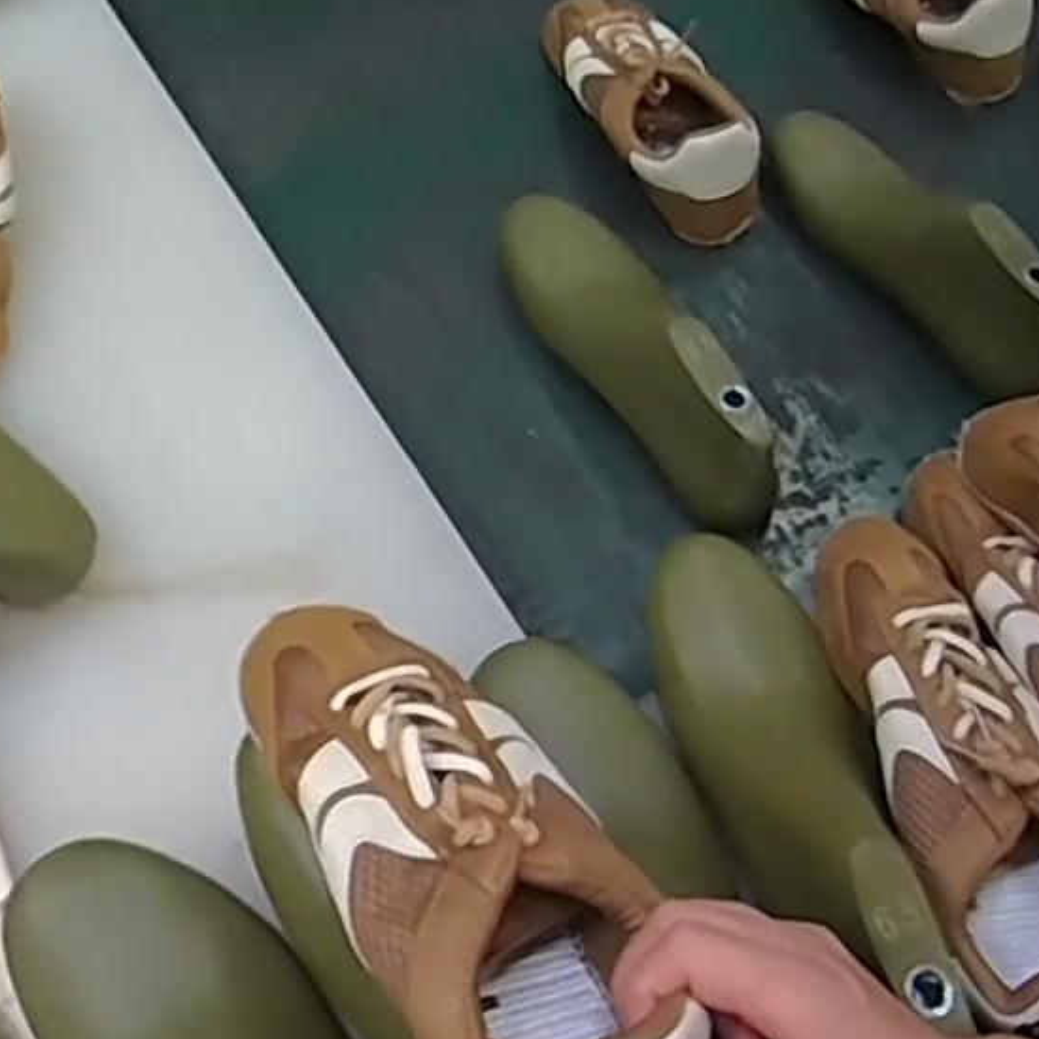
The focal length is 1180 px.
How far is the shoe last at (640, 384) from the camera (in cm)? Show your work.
Opposite edges: (509, 206), (772, 512)
Actual size ≈ 21.8 cm
Size in pixels = √((772 - 509)² + (512 - 206)²) = 403 px
Distance from the camera = focal length × actual size / size in pixels = 1180 × 21.8 / 403 = 63.8 cm
